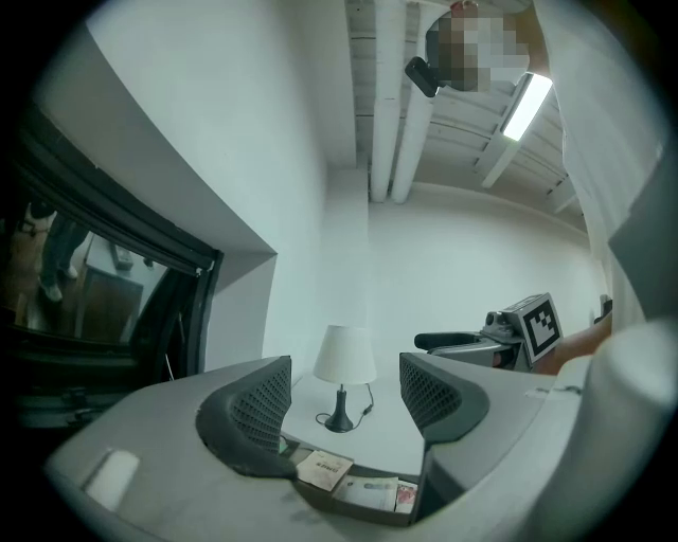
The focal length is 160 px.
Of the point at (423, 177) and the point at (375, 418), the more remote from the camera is the point at (423, 177).
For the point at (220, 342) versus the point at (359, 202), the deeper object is the point at (359, 202).
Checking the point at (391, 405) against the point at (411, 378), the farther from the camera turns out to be the point at (391, 405).
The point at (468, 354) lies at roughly 138 millimetres from the camera.
